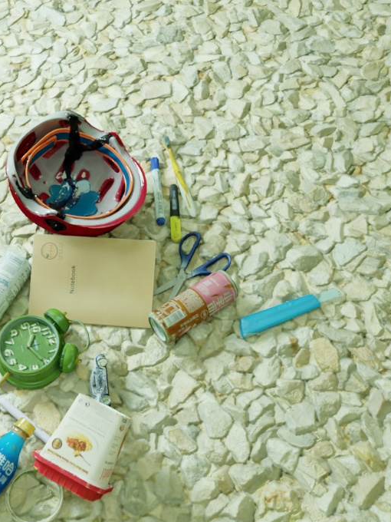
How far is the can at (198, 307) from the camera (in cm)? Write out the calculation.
Edge pixels: (154, 333), (232, 280)
Actual span ≈ 15.4 cm
Span in pixels = √((232 − 154)² + (333 − 280)²) = 94 px
Focal length ≈ 700 px
Depth = focal length × actual span / span in pixels = 700 × 15.4 / 94 = 114.7 cm
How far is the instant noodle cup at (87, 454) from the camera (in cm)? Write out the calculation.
Edge pixels: (108, 405), (63, 488)
Actual span ≈ 13.5 cm
Span in pixels = √((108 − 63)² + (488 − 405)²) = 94 px
Depth = focal length × actual span / span in pixels = 700 × 13.5 / 94 = 100.5 cm
